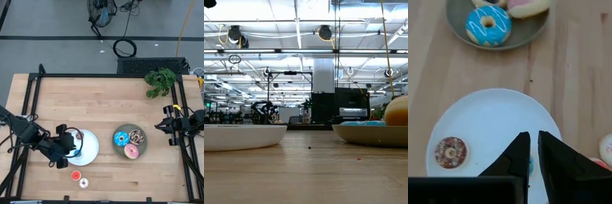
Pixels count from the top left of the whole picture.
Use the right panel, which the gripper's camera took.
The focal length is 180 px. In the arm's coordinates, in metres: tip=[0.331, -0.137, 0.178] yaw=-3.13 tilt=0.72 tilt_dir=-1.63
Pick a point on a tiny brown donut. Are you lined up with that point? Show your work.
Tiny brown donut: at (450, 152)
Where the gripper would land if lowered vertically: (513, 159)
Gap right in the picture: about -0.094 m
Gap up in the picture: about 0.008 m
Picture right, in the arm's axes = (cos(yaw), sin(yaw)) = (cos(-3.13), sin(-3.13)) = (-1.000, -0.012)
Picture up, in the arm's axes = (-sin(yaw), cos(yaw)) = (0.012, -1.000)
Move = gap right * picture right + gap up * picture up = -0.094 * (-1.000, -0.012) + 0.008 * (0.012, -1.000) = (0.094, -0.007) m
Target = tip + move = (0.331, -0.137) + (0.094, -0.007) = (0.425, -0.144) m
Length of the move = sqrt(0.094^2 + (-0.007)^2) = 0.094 m
Lined up (within 0.02 m)? 0.094 >= 0.02, so no
